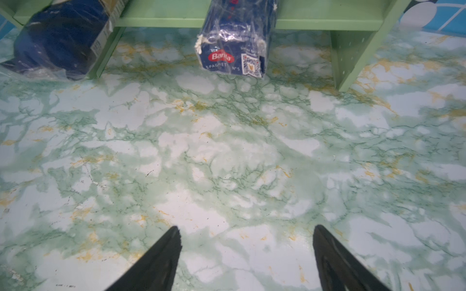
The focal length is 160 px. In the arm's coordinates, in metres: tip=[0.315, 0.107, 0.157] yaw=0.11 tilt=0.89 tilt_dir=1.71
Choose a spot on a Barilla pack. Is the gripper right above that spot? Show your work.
Barilla pack: pixel (233, 38)
Going straight down, the gripper lands at: (244, 227)
Offset right in the picture ~ -0.007 m
Offset up in the picture ~ 0.133 m
Picture right, in the arm's axes = (cos(yaw), sin(yaw)) = (cos(0.11), sin(0.11)) = (0.994, 0.110)
Picture up, in the arm's axes = (-sin(yaw), cos(yaw)) = (-0.110, 0.994)
Move = offset right * picture right + offset up * picture up = -0.007 * (0.994, 0.110) + 0.133 * (-0.110, 0.994) = (-0.022, 0.131) m
Target = tip + move = (0.315, 0.107) + (-0.022, 0.131) = (0.293, 0.238) m
Distance to move = sqrt((-0.022)**2 + 0.131**2) = 0.133 m
Lined up (within 0.02 m)? 0.133 >= 0.02, so no
